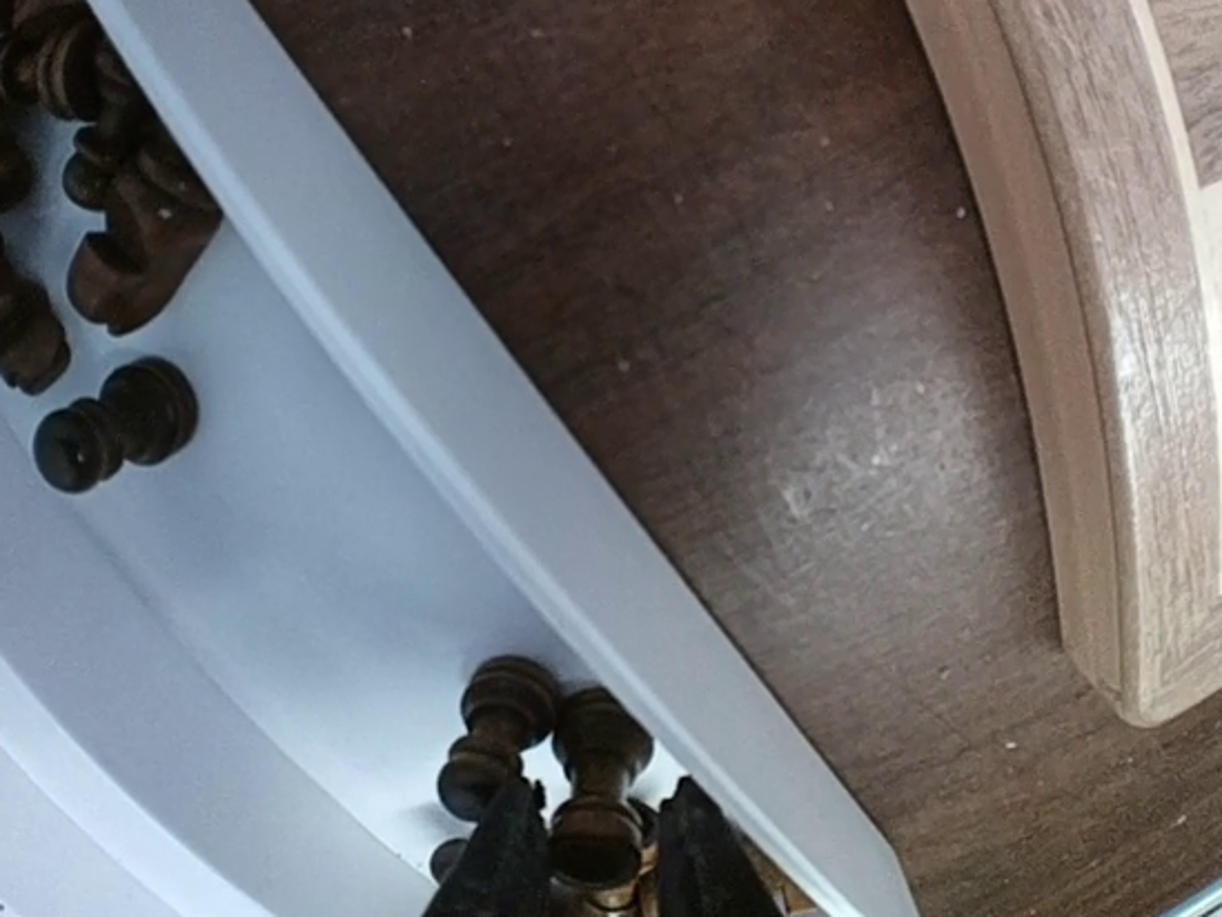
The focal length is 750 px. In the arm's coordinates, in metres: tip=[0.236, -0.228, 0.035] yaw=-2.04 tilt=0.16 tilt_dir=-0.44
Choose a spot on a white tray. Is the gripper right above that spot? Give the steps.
White tray: at (163, 708)
Where the gripper would land: (604, 808)
Error right in the picture: about -0.074 m
Error up in the picture: about 0.000 m
Picture right, in the arm's axes = (cos(yaw), sin(yaw)) = (cos(-2.04), sin(-2.04)) = (-0.452, -0.892)
Picture up, in the arm's axes = (-sin(yaw), cos(yaw)) = (0.892, -0.452)
Move = error right * picture right + error up * picture up = -0.074 * (-0.452, -0.892) + 0.000 * (0.892, -0.452) = (0.033, 0.066) m
Target = tip + move = (0.236, -0.228) + (0.033, 0.066) = (0.269, -0.162) m
Distance to move = sqrt(0.033^2 + 0.066^2) = 0.074 m
Lined up (within 0.02 m)? 0.074 >= 0.02, so no
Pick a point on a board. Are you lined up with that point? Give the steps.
Board: at (1098, 7)
Where the gripper would land: (604, 808)
Error right in the picture: about 0.057 m
Error up in the picture: about 0.104 m
Picture right, in the arm's axes = (cos(yaw), sin(yaw)) = (cos(-2.04), sin(-2.04)) = (-0.452, -0.892)
Picture up, in the arm's axes = (-sin(yaw), cos(yaw)) = (0.892, -0.452)
Move = error right * picture right + error up * picture up = 0.057 * (-0.452, -0.892) + 0.104 * (0.892, -0.452) = (0.067, -0.098) m
Target = tip + move = (0.236, -0.228) + (0.067, -0.098) = (0.303, -0.326) m
Distance to move = sqrt(0.067^2 + (-0.098)^2) = 0.119 m
Lined up (within 0.02 m)? 0.119 >= 0.02, so no
